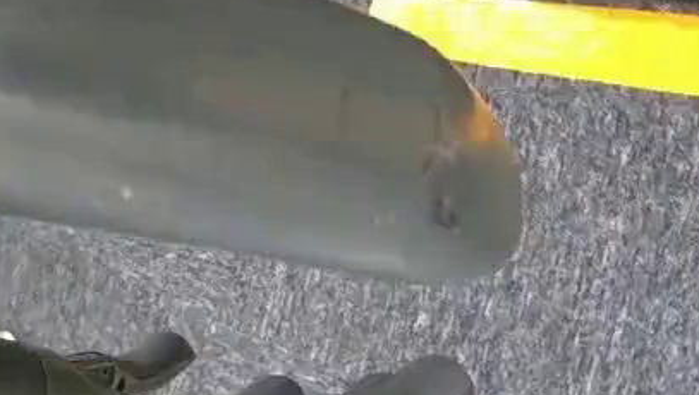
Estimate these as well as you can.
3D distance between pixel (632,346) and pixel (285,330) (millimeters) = 292
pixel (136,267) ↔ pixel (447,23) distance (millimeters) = 401
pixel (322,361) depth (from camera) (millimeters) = 665
